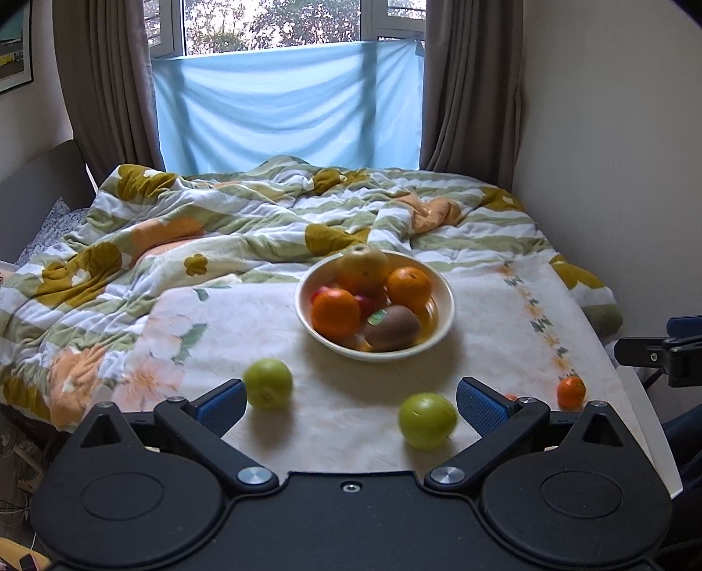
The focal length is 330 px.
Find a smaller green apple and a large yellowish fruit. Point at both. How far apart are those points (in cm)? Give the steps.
Smaller green apple: at (428, 417), depth ~ 26.2 cm
Large yellowish fruit: at (362, 268), depth ~ 40.0 cm
Gap across the image ~ 15.0 cm
Depth gap = 40.0 - 26.2 = 13.8 cm
Straight-line distance = sqrt(gap across the image**2 + depth gap**2) = sqrt(15.0**2 + 13.8**2) = 20.4 cm
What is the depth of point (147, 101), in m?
1.004
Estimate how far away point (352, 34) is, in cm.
110.5
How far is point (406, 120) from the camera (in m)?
1.381
